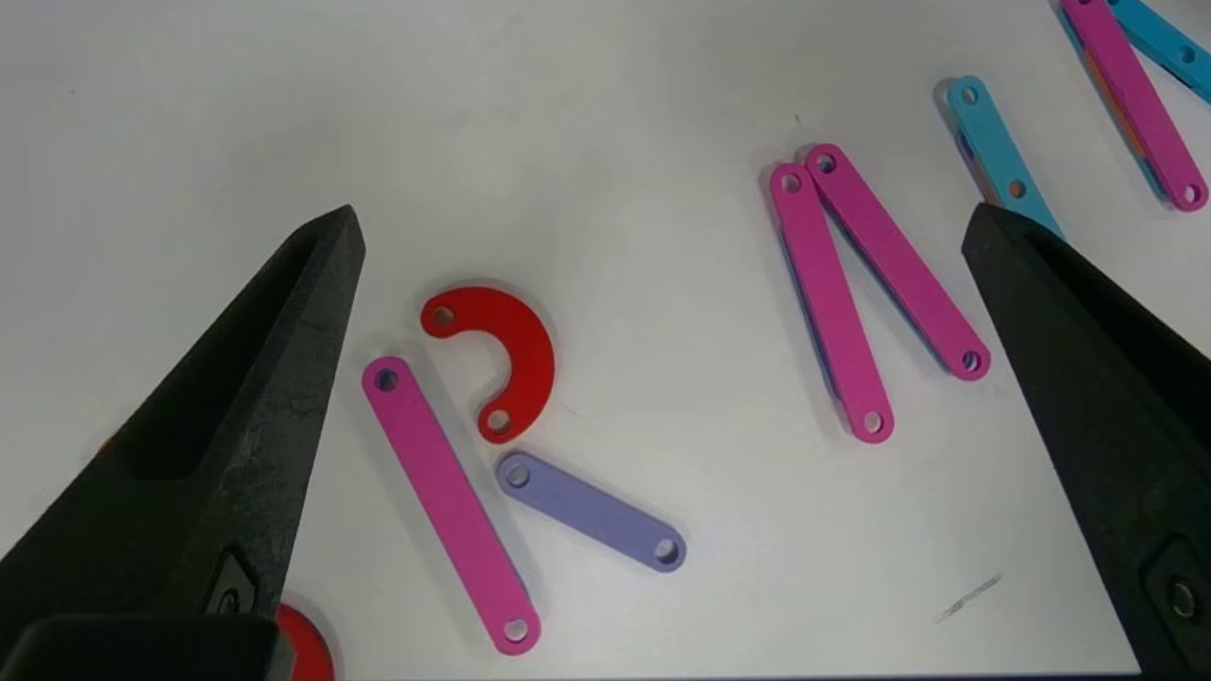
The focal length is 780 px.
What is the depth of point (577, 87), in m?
0.354
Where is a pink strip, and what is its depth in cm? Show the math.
Location: (491, 580)
Endpoints: (377, 359), (526, 649)
Span in the image = √((526 − 377)² + (649 − 359)²) = 326 px
Actual span ≈ 13.2 cm
Distance = focal length × actual span / span in the image = 780 × 13.2 / 326 = 31.6 cm
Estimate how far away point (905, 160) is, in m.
0.372
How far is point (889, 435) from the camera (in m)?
0.343
